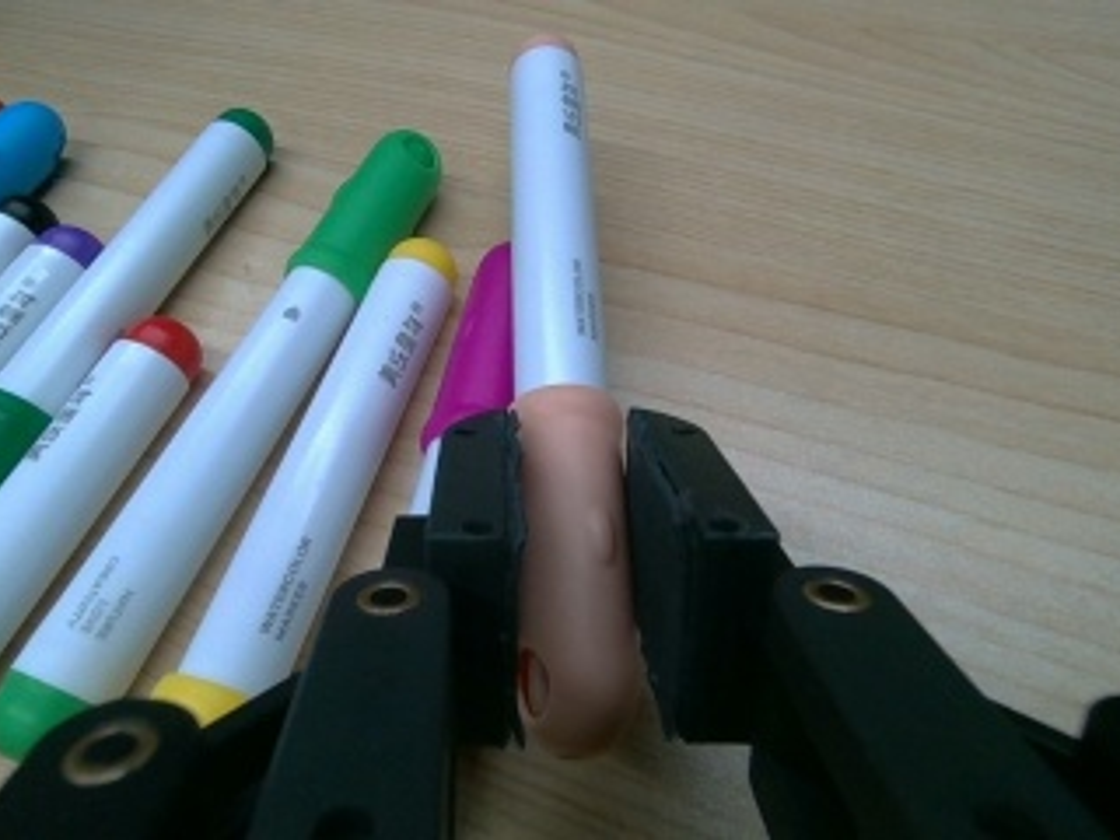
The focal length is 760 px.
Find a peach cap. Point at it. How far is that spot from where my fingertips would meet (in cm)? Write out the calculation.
Where the fingertips would meet: pixel (566, 464), depth ≈ 11.2 cm
Peach cap: pixel (572, 512), depth ≈ 8.7 cm
Ahead = object depth - fingertip depth = 8.7 - 11.2 = -2.5 cm
Right of the fingertips ≈ -0.1 cm
Down from the fingertips ≈ 0.4 cm
Total distance = √(ahead² + right² + down²) = √((-2.5)² + (-0.1)² + 0.4²) = 2.5 cm
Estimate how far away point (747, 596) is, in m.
0.068
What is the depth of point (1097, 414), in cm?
13.3
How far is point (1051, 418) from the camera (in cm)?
13.3
